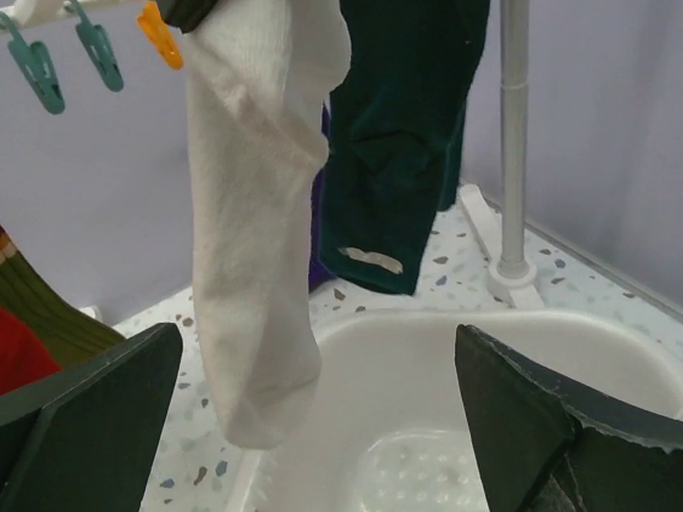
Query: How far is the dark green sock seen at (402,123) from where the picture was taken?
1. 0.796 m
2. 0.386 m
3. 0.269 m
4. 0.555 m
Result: 3.
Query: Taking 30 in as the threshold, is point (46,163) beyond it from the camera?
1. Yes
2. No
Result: 2.
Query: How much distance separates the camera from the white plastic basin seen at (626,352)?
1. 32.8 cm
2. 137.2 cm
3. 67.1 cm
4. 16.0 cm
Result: 1.
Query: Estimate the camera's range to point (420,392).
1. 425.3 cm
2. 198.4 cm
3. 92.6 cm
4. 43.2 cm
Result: 4.
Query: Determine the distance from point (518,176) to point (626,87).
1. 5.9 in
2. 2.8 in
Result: 1.
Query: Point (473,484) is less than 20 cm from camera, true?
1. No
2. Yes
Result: 1.
